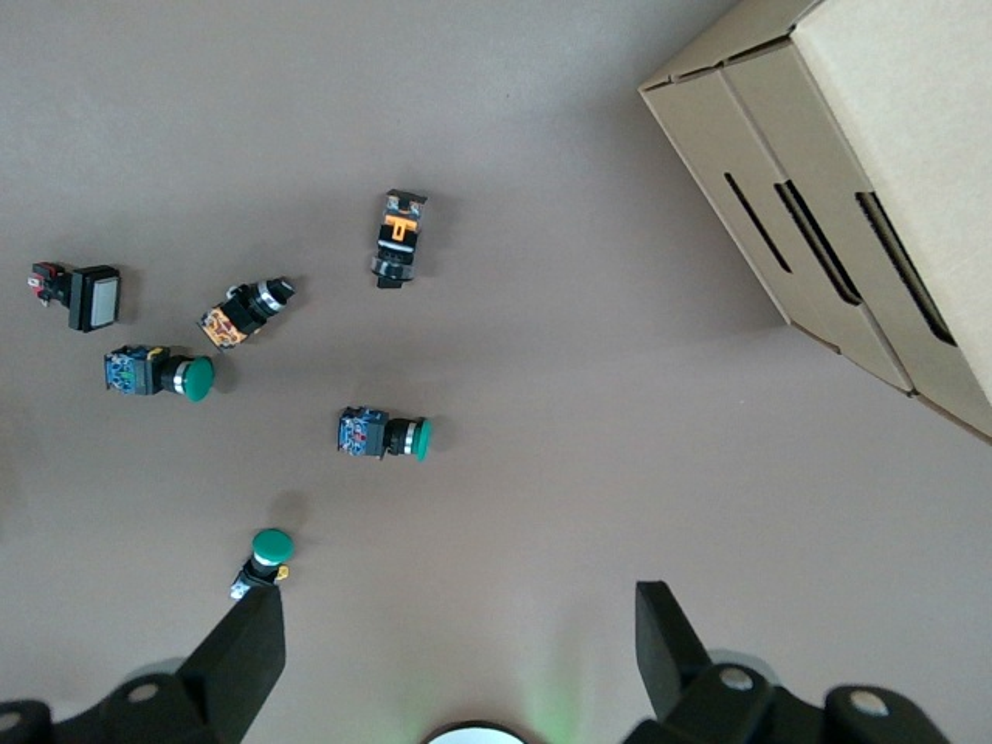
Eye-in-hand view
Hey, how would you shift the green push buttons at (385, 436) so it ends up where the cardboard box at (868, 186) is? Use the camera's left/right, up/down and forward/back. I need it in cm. right: 25.6, then up: 13.3, then back: 28.3
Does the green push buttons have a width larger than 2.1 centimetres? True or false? True.
